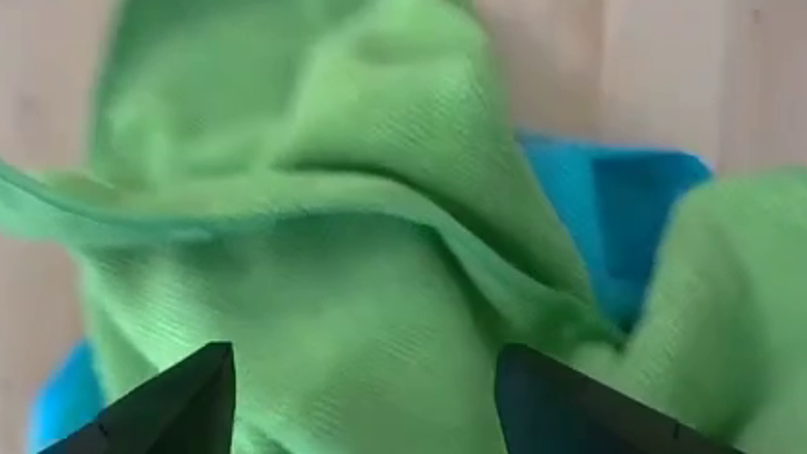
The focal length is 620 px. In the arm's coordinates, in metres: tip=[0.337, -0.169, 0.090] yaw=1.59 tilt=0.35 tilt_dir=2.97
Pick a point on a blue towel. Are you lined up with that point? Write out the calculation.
Blue towel: pixel (612, 186)
Spot straight below the gripper: (349, 348)
Gap right in the image ≈ 0.084 m
Gap up in the image ≈ 0.043 m
Image right, in the arm's axes = (cos(yaw), sin(yaw)) = (cos(1.59), sin(1.59)) = (-0.019, 1.000)
Image up, in the arm's axes = (-sin(yaw), cos(yaw)) = (-1.000, -0.019)
Move = gap right * image right + gap up * image up = 0.084 * (-0.019, 1.000) + 0.043 * (-1.000, -0.019) = (-0.045, 0.083) m
Target = tip + move = (0.337, -0.169) + (-0.045, 0.083) = (0.292, -0.086) m
Distance to move = sqrt((-0.045)^2 + 0.083^2) = 0.094 m
Lined up (within 0.02 m)? 0.094 >= 0.02, so no
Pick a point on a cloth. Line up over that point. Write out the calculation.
Cloth: pixel (353, 242)
Spot straight below the gripper: (349, 348)
Gap right in the image ≈ 0.001 m
Gap up in the image ≈ 0.026 m
Image right, in the arm's axes = (cos(yaw), sin(yaw)) = (cos(1.59), sin(1.59)) = (-0.019, 1.000)
Image up, in the arm's axes = (-sin(yaw), cos(yaw)) = (-1.000, -0.019)
Move = gap right * image right + gap up * image up = 0.001 * (-0.019, 1.000) + 0.026 * (-1.000, -0.019) = (-0.026, 0.001) m
Target = tip + move = (0.337, -0.169) + (-0.026, 0.001) = (0.311, -0.168) m
Distance to move = sqrt((-0.026)^2 + 0.001^2) = 0.026 m
Lined up before moving (within 0.02 m)? 0.026 >= 0.02, so no
